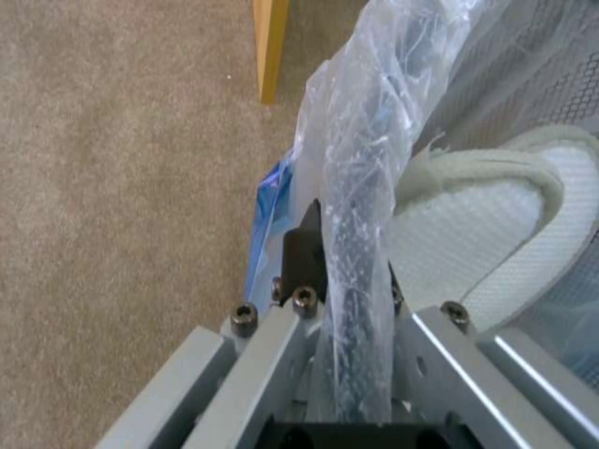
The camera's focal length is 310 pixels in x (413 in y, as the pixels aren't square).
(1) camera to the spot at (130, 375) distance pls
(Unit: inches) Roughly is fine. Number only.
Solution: 14
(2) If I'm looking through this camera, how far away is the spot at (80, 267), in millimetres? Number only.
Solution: 395
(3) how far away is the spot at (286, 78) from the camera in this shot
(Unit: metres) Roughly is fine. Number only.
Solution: 0.59
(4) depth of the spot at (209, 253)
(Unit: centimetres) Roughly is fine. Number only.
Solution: 44
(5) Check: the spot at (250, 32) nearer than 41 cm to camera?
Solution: No.
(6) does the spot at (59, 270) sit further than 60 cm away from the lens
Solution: No.
